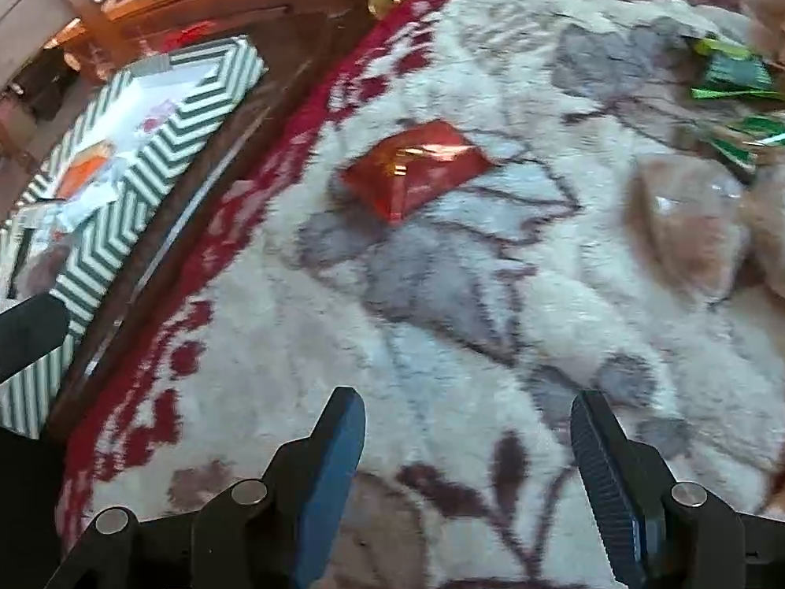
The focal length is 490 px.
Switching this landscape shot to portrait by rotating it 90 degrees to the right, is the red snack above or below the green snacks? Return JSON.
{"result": "above"}
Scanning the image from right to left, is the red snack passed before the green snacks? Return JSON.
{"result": "no"}
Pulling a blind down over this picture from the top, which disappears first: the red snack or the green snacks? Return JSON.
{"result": "the green snacks"}
